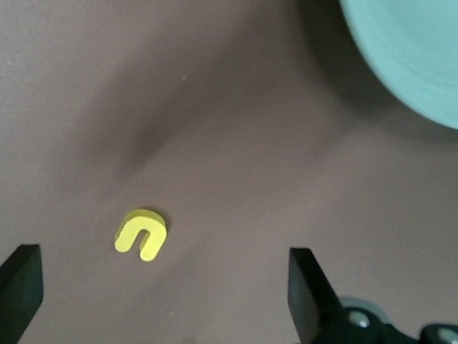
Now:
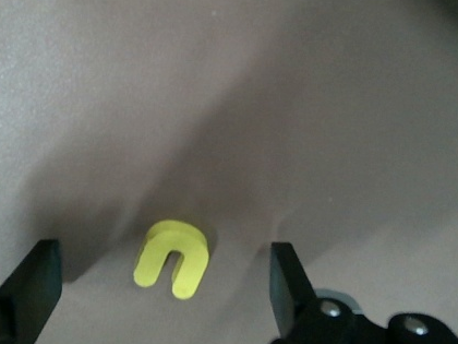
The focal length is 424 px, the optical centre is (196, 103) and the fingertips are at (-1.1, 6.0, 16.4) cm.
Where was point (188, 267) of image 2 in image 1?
[152, 240]
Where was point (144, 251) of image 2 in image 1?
[123, 229]
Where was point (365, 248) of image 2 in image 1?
[270, 231]
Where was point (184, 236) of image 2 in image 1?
[151, 220]
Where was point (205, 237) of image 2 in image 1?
[164, 221]
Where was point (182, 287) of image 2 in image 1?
[147, 253]
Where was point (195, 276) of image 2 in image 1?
[156, 246]
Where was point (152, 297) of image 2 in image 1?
[125, 259]
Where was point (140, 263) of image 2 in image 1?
[120, 236]
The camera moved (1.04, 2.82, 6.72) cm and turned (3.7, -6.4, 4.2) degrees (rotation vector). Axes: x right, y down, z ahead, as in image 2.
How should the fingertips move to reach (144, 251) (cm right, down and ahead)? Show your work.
Match in image 1: (123, 229)
Lens distortion: small
Corrected for the turn = (123, 229) rotated by (-3.7, 6.4, -4.2) degrees = (180, 261)
Parallax in x = 180 - 144 = 36 px
Pixels from centre = 180 - 196 = -16 px
Depth = (focal length * move right - pixels from centre * move ahead) / parallax = (424 * 1.04 - (-16) * 6.72) / 36 = (440.96 - (-107.52)) / 36 = 548.48 / 36 = 15.2 cm
Right of the camera = (x - centre x) * depth / focal length = (144 - 196) * 15.2 / 424 = -1.9 cm
Down from the camera = (y - centre y) * depth / focal length = (251 - 103) * 15.2 / 424 = 5.3 cm
From the fingertips = (right, down, depth) - fingertips = (-1.9, 5.3, 15.2) - (-1.1, 6.0, 16.4) = (-0.8, -0.7, -1.2) cm
Between the fingers? yes
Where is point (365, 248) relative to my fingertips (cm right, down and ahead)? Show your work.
Match in image 1: (270, 231)
Lens distortion: small
Corrected for the turn = (270, 231) rotated by (-3.7, 6.4, -4.2) degrees = (333, 258)
Parallax in x = 333 - 365 = -32 px
Pixels from centre = 333 - 196 = 137 px
Depth = (focal length * move right - pixels from centre * move ahead) / parallax = (424 * 1.04 - 137 * 6.72) / (-32) = (440.96 - 920.64) / (-32) = -479.68 / (-32) = 15.0 cm
Right of the camera = (x - centre x) * depth / focal length = (365 - 196) * 15.0 / 424 = 6.0 cm
Down from the camera = (y - centre y) * depth / focal length = (248 - 103) * 15.0 / 424 = 5.1 cm
From the fingertips = (right, down, depth) - fingertips = (6.0, 5.1, 15.0) - (-1.1, 6.0, 16.4) = (7.1, -0.9, -1.4) cm
Between the fingers? no
